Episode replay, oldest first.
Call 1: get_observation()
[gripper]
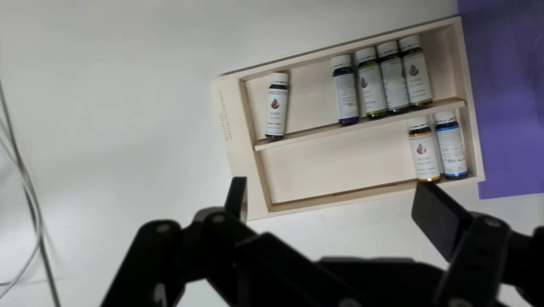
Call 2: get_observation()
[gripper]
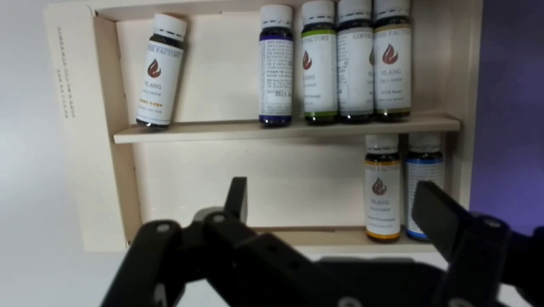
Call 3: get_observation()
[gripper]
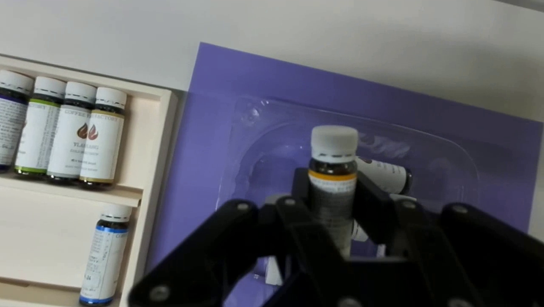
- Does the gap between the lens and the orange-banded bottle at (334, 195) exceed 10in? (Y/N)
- N
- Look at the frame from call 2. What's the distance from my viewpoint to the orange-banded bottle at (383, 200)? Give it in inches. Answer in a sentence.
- I'd estimate 8.6in.
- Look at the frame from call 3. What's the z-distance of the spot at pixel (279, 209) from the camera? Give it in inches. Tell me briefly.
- Looks like 4.9in.
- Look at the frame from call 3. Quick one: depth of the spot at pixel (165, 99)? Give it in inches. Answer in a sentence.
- It's about 9.7in away.
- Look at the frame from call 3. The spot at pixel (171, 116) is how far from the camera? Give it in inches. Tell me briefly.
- Somewhere near 10.3in.
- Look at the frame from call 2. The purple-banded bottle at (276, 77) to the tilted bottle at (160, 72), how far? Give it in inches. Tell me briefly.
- 3.2in or so.
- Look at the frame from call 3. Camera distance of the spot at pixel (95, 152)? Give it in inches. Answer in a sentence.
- That's 9.6in.
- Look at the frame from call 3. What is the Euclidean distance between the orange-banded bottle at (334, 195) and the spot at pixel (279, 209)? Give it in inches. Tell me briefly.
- Approximately 1.5in.
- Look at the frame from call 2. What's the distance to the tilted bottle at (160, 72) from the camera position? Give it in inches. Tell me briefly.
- 8.6in.
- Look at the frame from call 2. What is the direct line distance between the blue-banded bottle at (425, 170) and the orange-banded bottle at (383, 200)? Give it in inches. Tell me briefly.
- roughly 1.4in
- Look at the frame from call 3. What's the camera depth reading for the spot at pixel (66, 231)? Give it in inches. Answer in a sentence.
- The depth is 10.2in.
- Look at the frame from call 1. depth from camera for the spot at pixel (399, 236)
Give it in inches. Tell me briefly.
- Around 15.5in.
